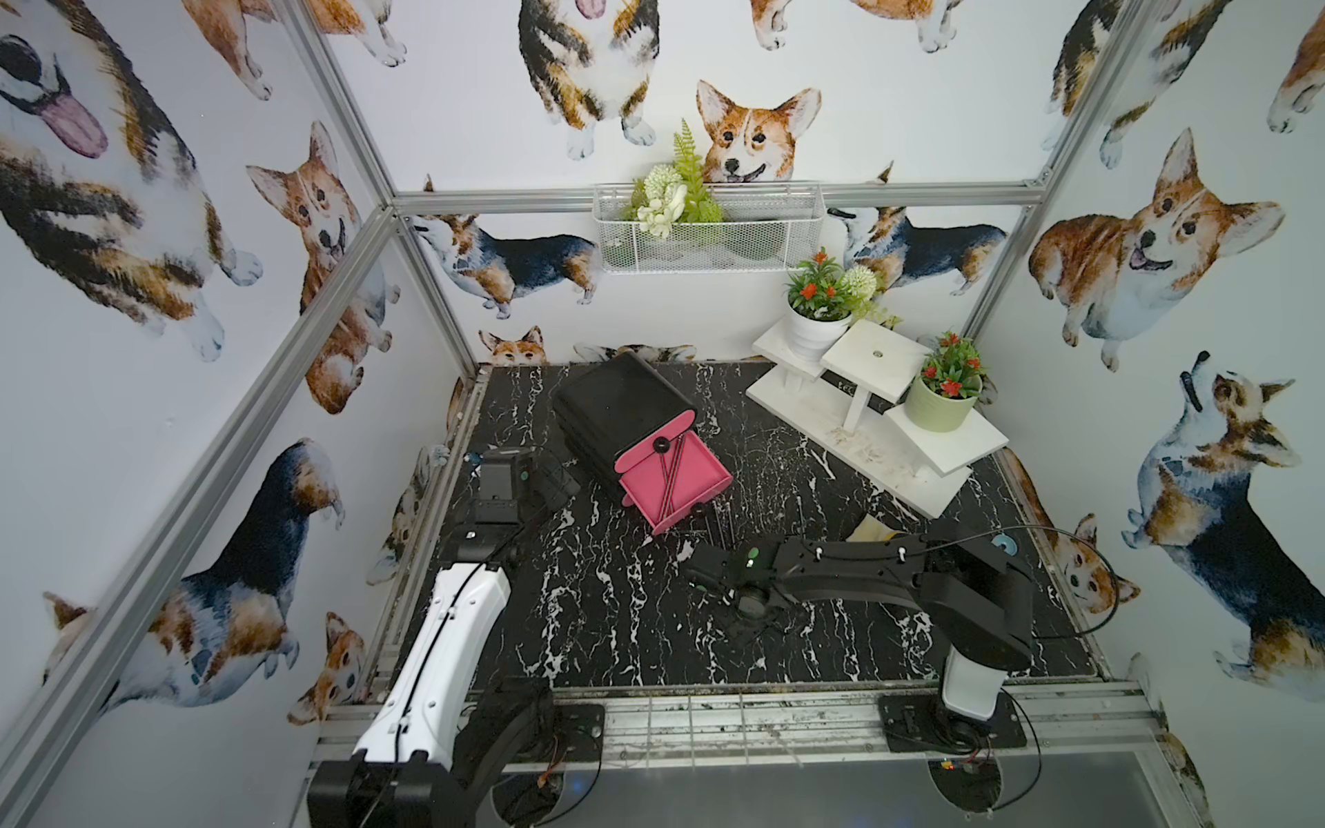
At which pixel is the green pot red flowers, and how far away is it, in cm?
(943, 395), 83.3 cm
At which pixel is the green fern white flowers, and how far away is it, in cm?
(664, 196), 81.1 cm
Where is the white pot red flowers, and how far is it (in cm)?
(822, 299), 92.1 cm
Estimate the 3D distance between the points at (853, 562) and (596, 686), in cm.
49.1
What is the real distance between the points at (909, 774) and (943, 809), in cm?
5.3
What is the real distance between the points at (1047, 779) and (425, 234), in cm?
136.0
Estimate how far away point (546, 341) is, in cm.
122.9
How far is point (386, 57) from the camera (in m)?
0.782
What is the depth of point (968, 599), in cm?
46.7
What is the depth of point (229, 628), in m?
0.610
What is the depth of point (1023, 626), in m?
0.469
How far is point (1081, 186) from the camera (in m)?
0.899
